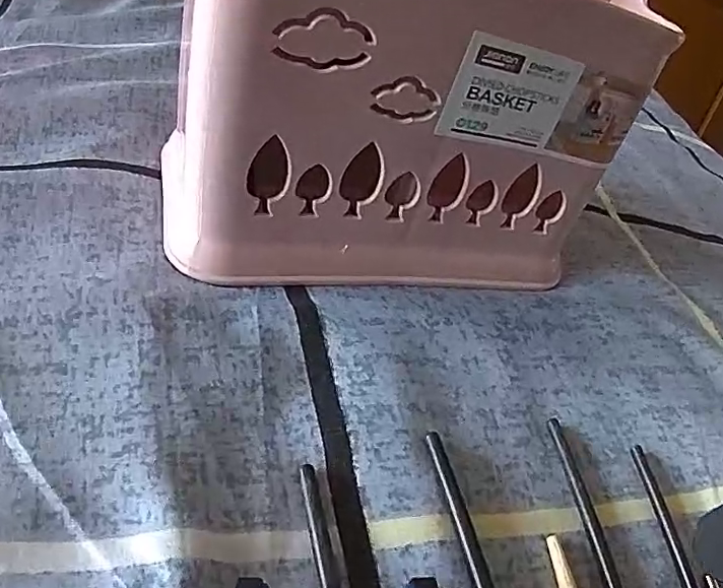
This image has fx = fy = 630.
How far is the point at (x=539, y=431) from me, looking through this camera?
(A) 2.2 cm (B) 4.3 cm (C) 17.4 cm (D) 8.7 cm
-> C
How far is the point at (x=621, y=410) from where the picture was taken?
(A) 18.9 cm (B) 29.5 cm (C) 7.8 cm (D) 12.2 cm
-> A
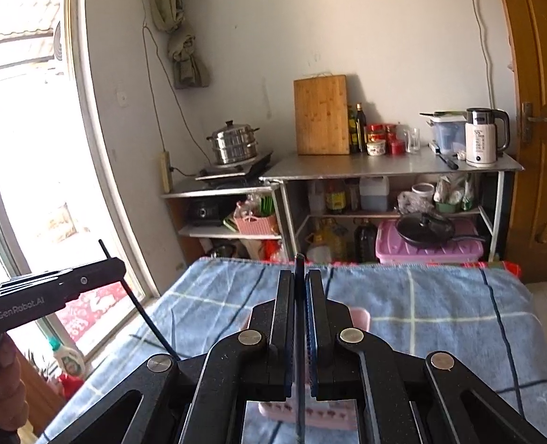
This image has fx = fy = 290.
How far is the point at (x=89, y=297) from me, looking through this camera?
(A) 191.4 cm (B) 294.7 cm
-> A
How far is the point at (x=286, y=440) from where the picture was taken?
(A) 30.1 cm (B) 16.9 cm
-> A
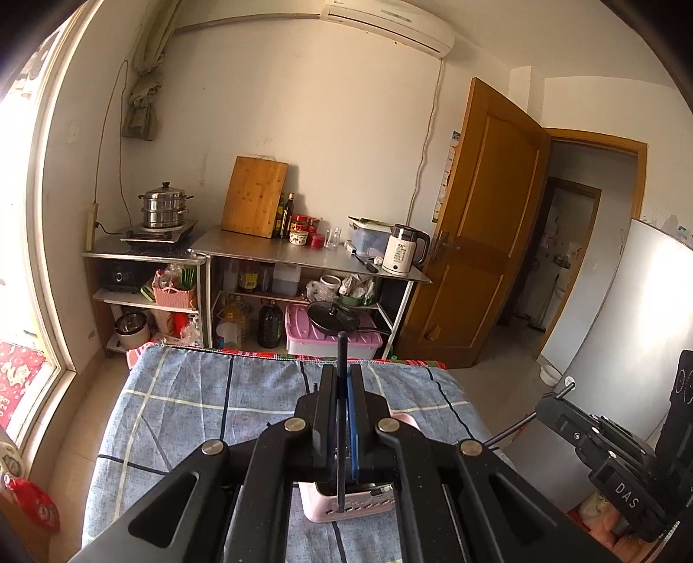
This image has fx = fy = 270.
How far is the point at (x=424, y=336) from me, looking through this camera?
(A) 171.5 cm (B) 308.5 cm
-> A
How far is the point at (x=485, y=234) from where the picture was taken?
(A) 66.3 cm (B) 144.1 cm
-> B
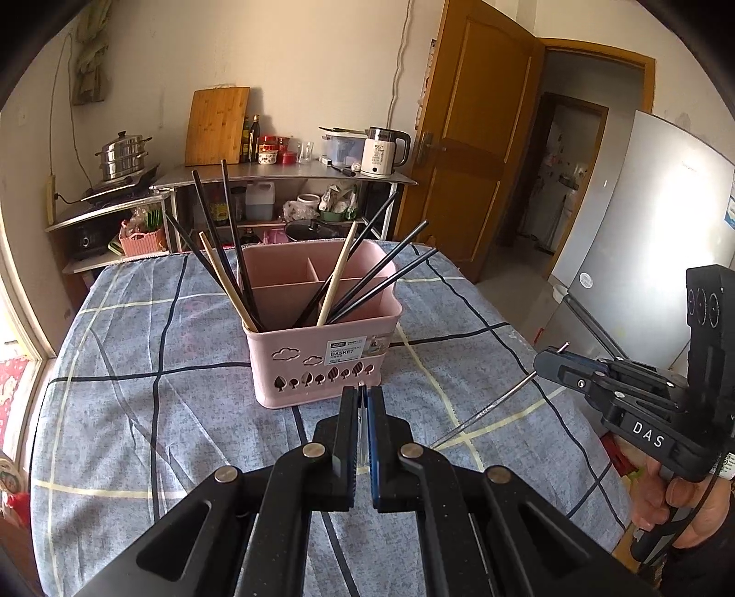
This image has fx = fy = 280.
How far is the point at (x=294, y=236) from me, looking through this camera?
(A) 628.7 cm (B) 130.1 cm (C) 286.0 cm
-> B
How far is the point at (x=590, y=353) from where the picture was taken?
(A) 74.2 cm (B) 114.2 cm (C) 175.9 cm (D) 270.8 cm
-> A
